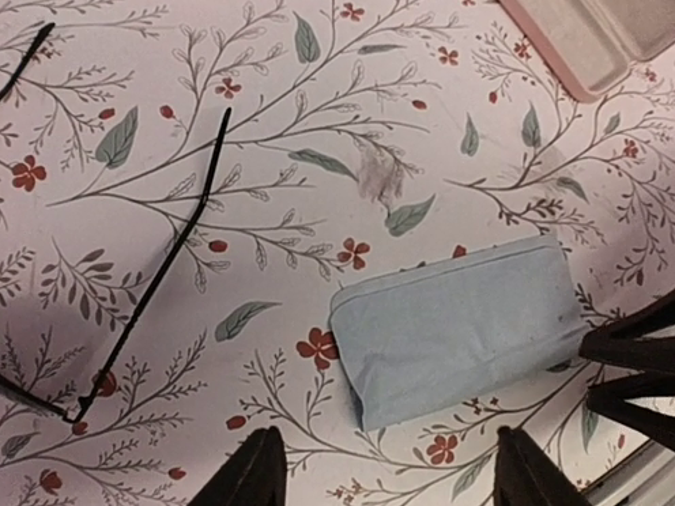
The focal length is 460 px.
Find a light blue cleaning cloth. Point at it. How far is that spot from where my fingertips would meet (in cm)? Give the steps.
Where the fingertips would meet: at (389, 451), depth ≈ 9.4 cm
Light blue cleaning cloth: at (433, 338), depth ≈ 21.1 cm
Forward = object depth − fingertip depth = 21.1 − 9.4 = 11.7 cm
Right of the fingertips ≈ 2.1 cm
Down from the fingertips ≈ 0.5 cm
Total distance = √(forward² + right² + down²) = √(11.7² + 2.1² + 0.5²) = 11.9 cm
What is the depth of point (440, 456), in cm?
20.2
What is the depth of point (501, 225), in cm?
24.4
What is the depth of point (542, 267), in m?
0.245
